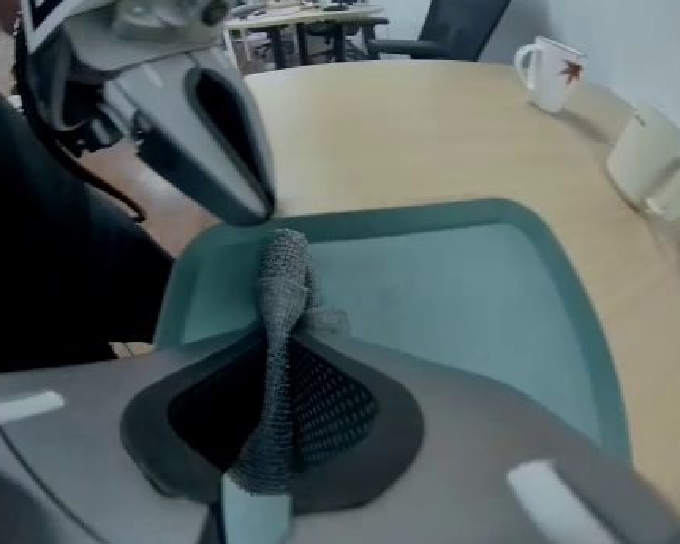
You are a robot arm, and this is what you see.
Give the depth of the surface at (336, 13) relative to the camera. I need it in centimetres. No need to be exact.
73
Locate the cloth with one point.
(283, 291)
